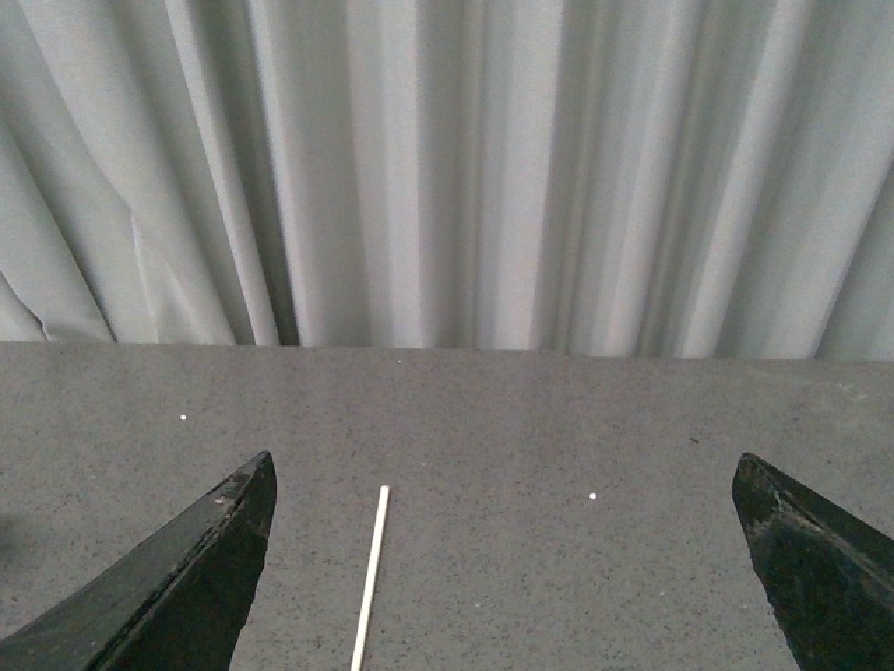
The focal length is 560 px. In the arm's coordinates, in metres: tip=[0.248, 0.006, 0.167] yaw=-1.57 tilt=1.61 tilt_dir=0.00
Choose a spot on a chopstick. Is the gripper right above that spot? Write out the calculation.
Chopstick: at (370, 578)
Spot straight below the gripper: below the picture
Offset right in the picture ≈ -0.070 m
Offset up in the picture ≈ 0.202 m
Picture right, in the arm's axes = (cos(yaw), sin(yaw)) = (cos(-1.57), sin(-1.57)) = (0.001, -1.000)
Picture up, in the arm's axes = (-sin(yaw), cos(yaw)) = (1.000, 0.001)
Move = offset right × picture right + offset up × picture up = -0.070 × (0.001, -1.000) + 0.202 × (1.000, 0.001) = (0.202, 0.070) m
New position = tip + move = (0.248, 0.006) + (0.202, 0.070) = (0.450, 0.076) m
Length of the move = √(0.202² + 0.070²) = 0.214 m
Lined up (within 0.02 m)? 0.214 ≥ 0.02, so no
